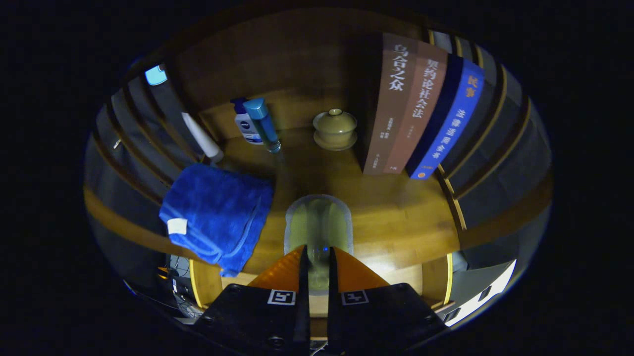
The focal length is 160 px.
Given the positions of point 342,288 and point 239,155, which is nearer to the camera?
point 342,288

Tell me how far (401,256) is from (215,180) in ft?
1.039

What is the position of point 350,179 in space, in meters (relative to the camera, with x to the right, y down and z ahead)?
(0.052, -0.011, 0.279)

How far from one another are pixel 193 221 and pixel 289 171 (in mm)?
199

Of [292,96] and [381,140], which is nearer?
[381,140]

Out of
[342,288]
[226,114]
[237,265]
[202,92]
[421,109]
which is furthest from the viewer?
[226,114]

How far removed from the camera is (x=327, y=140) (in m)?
0.288

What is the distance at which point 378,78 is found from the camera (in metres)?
0.125

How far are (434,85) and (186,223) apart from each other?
393mm

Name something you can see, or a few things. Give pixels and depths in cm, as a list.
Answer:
- blue towel [215,212]: 19.4 cm
- wooden worktop [396,217]: 23.4 cm
- lidded cup [335,129]: 26.1 cm

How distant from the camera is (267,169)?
307 mm

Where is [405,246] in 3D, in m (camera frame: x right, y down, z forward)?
(0.128, 0.109, 0.207)

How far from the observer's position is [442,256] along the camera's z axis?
18.5cm

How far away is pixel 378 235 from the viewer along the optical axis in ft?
0.732

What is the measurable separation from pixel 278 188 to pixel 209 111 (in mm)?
274

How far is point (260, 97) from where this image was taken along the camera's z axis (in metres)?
0.268

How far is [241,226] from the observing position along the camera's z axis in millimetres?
202

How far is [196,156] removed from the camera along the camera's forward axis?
290 mm
